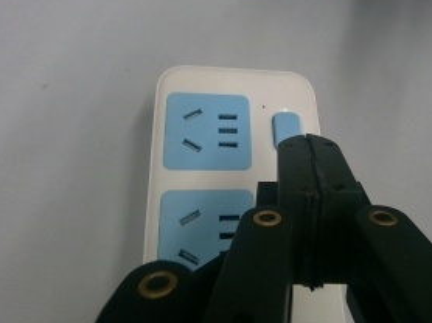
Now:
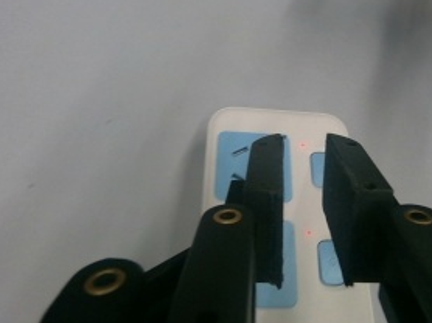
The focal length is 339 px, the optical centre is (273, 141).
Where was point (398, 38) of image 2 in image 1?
out of view
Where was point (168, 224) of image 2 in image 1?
[117, 198]
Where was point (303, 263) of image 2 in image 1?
hidden
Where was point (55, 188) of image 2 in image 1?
out of view
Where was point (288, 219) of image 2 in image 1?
[247, 188]
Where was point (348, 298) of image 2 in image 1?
hidden
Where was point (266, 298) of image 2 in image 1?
hidden
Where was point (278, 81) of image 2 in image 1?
[241, 40]
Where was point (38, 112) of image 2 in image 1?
out of view
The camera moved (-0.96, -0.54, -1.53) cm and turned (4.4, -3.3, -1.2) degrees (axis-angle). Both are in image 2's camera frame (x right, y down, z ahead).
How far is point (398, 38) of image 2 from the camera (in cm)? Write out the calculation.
Match in image 1: out of view, so can't triangulate
Estimated depth ≈ 25.1 cm
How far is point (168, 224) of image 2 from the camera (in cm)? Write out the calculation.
Match in image 1: (117, 198)
Lens distortion: small
Corrected for the turn = (117, 198) rotated by (-4.4, 3.3, 1.2) degrees = (136, 220)
Shift in x = 136 - 168 = -32 px
Pixels from centre = 136 - 273 = -137 px
Depth = (focal length × move right - pixels from centre × move ahead) / shift = (339 × (-0.96) - (-137) × (-1.53)) / (-32) = (-325.44 - 209.61) / (-32) = -535.05 / (-32) = 16.7 cm
